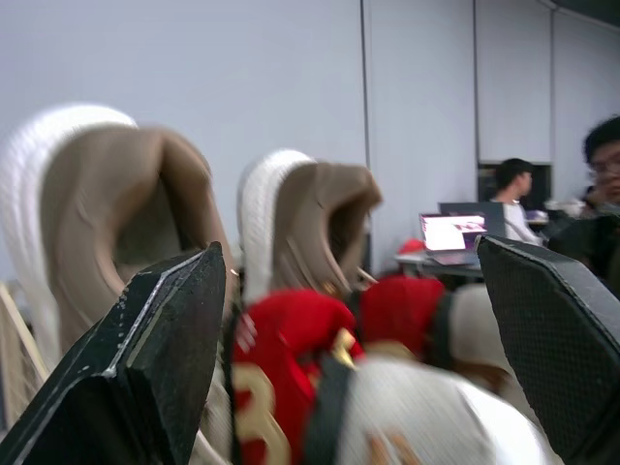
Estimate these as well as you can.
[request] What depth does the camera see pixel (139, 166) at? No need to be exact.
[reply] 16 centimeters
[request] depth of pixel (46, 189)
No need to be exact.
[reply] 18 centimeters
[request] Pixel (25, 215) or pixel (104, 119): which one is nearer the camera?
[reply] pixel (25, 215)
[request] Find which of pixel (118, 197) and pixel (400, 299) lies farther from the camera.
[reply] pixel (400, 299)
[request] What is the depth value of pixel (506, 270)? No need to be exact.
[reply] 9 centimeters
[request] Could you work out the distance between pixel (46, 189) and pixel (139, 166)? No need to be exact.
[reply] 6 centimeters
